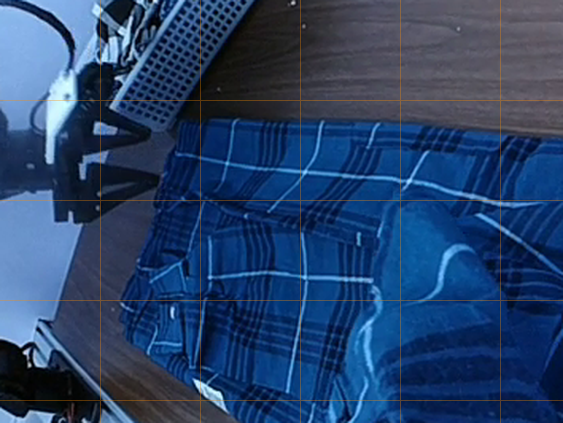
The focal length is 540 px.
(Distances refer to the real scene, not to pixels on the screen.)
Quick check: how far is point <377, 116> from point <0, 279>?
27.2in

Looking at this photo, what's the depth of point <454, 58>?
16.4in

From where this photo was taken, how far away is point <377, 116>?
18.0in

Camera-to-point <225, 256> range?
20.4in

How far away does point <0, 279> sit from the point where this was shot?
32.3in

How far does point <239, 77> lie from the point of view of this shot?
25.3in

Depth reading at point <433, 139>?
15.3in

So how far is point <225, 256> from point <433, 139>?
9.2in

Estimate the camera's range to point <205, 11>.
24.7in

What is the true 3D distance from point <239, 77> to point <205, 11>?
3.6in

